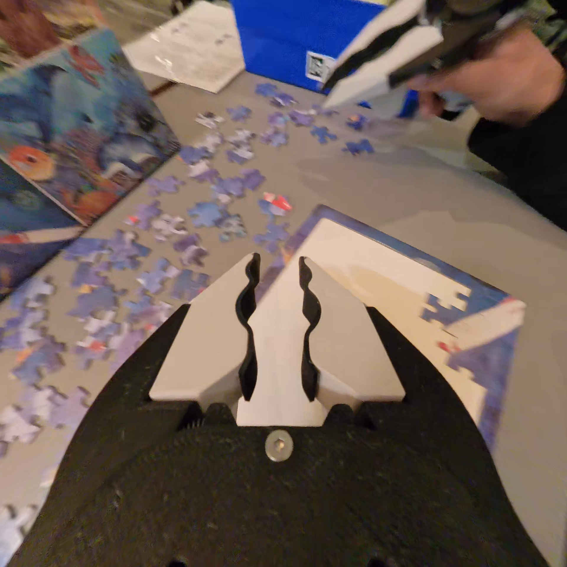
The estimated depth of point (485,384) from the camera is 19cm.
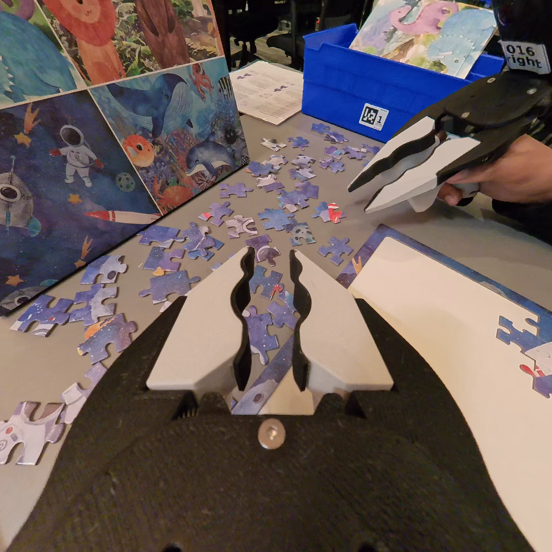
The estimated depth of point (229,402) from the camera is 16cm.
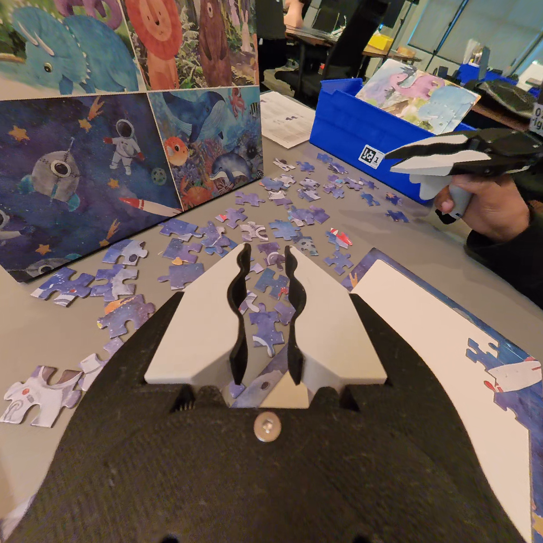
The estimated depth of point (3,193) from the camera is 15cm.
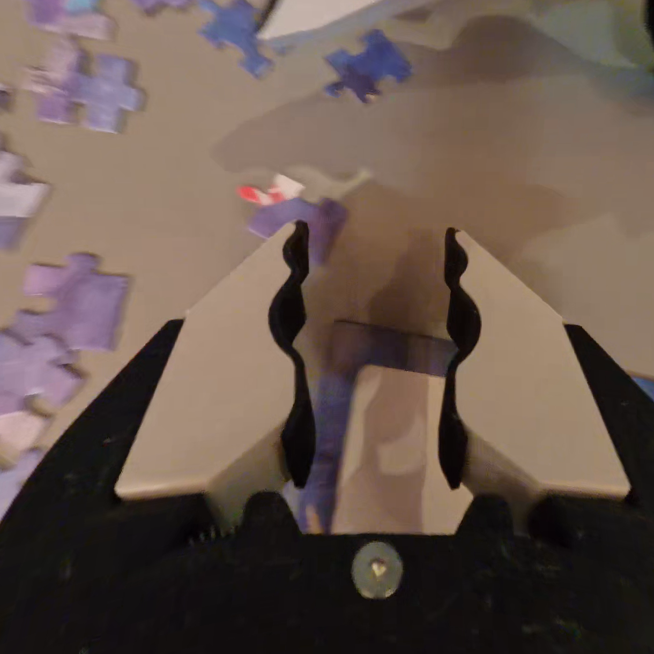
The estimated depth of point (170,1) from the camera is 17cm.
